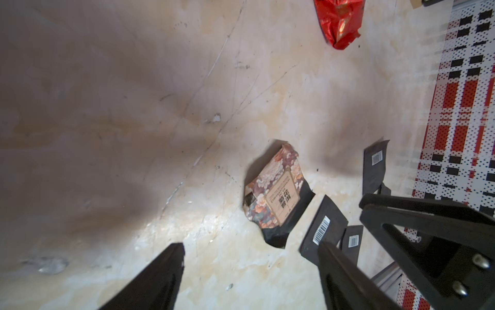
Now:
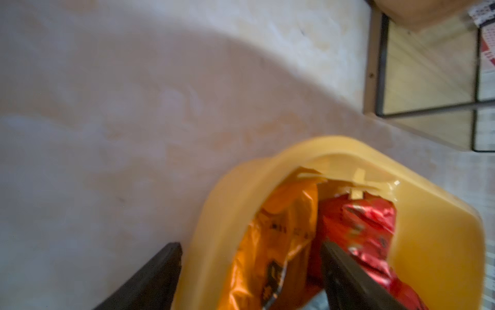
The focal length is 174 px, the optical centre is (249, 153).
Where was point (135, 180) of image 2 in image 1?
out of view
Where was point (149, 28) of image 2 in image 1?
out of view
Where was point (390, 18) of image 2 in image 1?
out of view
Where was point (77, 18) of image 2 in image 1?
out of view
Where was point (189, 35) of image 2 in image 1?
out of view
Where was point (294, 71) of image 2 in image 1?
out of view
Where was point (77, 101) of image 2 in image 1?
out of view
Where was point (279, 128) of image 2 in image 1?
out of view
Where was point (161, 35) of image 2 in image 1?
out of view
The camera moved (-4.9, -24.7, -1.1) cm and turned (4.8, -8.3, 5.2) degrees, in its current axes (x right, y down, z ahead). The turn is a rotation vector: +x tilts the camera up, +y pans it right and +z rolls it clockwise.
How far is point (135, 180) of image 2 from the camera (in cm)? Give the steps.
In image 1: out of view, so can't triangulate
Estimated depth ≈ 8.9 cm
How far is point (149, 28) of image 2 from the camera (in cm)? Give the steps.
In image 1: out of view, so can't triangulate
Estimated depth ≈ 9.0 cm
